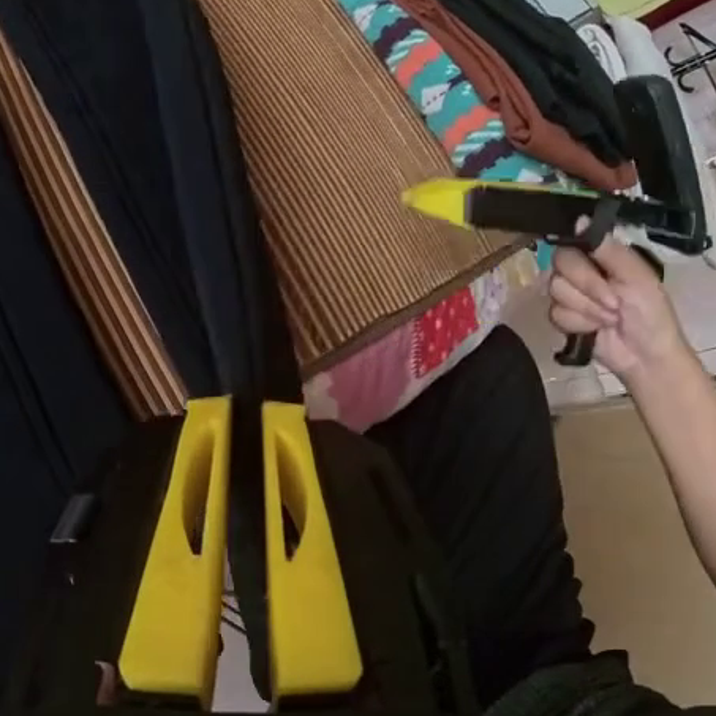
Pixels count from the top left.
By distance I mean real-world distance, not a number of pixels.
<question>distance from the spot at 550,629 to the spot at 438,329? Tell me briefly.</question>
<answer>Somewhere around 289 millimeters.</answer>
<question>distance from the spot at 372,27 to the spot at 359,10? Tell me briefly.</question>
<answer>Somewhere around 28 millimeters.</answer>
<question>distance from the spot at 527,593 to the spot at 525,609? Tell me briefly.</question>
<answer>Somewhere around 15 millimeters.</answer>
<question>Estimate how far from the lens the spot at 525,609 is. Tell me briefly.</question>
<answer>Estimated at 368 millimeters.</answer>
<question>So how far away from us is the spot at 359,10 in this picture? Tell me briefly.</question>
<answer>431 millimeters.</answer>
<question>depth of the spot at 438,329
Tell me briefly.</question>
<answer>About 365 millimeters.</answer>
